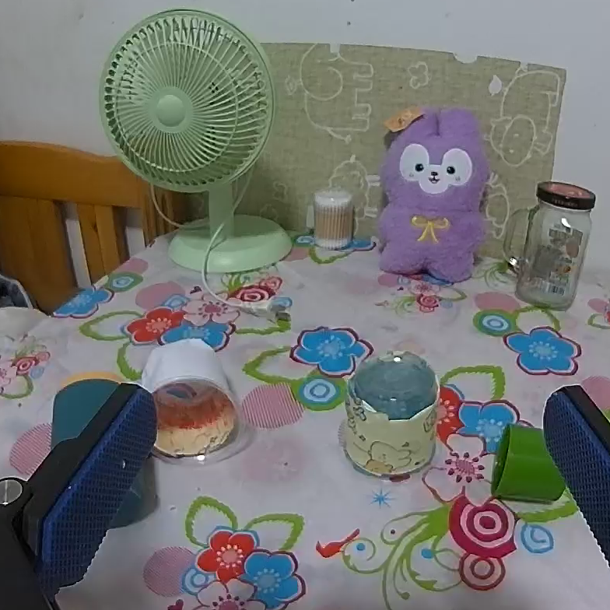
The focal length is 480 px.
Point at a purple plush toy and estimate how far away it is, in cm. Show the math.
Position in the image: (432, 176)
Opposite edges: (427, 271), (440, 109)
Apparent span = √((440 - 427)² + (271 - 109)²) = 163 px
True span ≈ 21.9 cm
Depth = focal length · true span / apparent span = 480 · 21.9 / 163 = 64.5 cm
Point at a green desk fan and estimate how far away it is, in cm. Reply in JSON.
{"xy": [187, 95], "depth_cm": 48.2}
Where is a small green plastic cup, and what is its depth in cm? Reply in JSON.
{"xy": [524, 475], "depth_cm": 27.2}
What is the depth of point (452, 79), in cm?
62.0
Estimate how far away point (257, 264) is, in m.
0.627
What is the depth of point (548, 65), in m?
0.580
